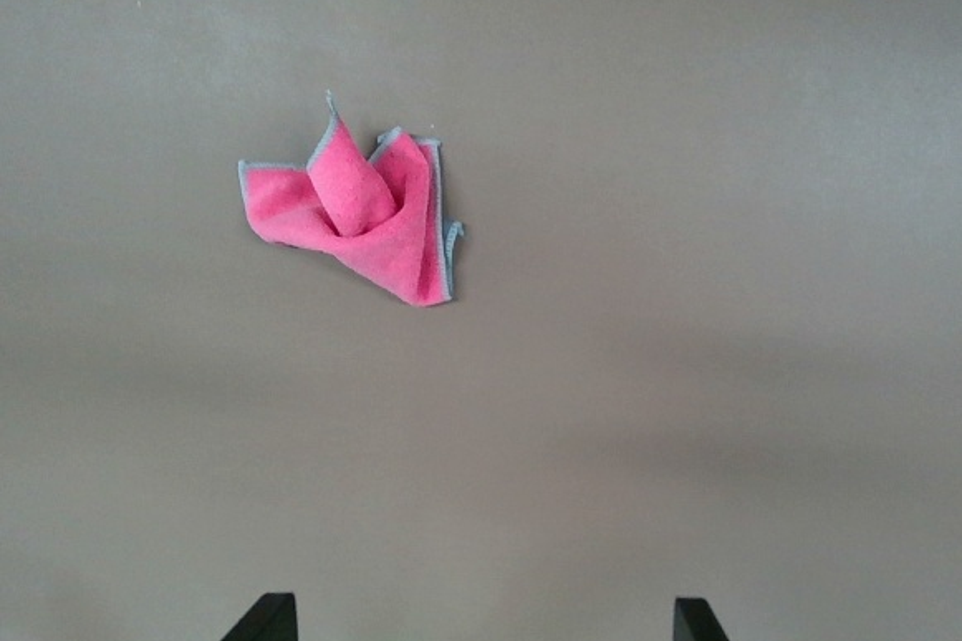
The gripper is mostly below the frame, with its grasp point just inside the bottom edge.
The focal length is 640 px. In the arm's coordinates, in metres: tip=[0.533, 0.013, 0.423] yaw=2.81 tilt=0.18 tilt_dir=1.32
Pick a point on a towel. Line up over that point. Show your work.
Towel: pixel (370, 212)
Where the gripper would land: (509, 304)
Gap right in the image ~ -0.105 m
Gap up in the image ~ 0.083 m
Image right, in the arm's axes = (cos(yaw), sin(yaw)) = (cos(2.81), sin(2.81)) = (-0.946, 0.326)
Image up, in the arm's axes = (-sin(yaw), cos(yaw)) = (-0.326, -0.946)
Move = gap right * image right + gap up * image up = -0.105 * (-0.946, 0.326) + 0.083 * (-0.326, -0.946) = (0.072, -0.113) m
New position = tip + move = (0.533, 0.013) + (0.072, -0.113) = (0.605, -0.100) m
Distance to move = sqrt(0.072**2 + (-0.113)**2) = 0.134 m
Lined up before the move (within 0.02 m)? 0.134 >= 0.02, so no
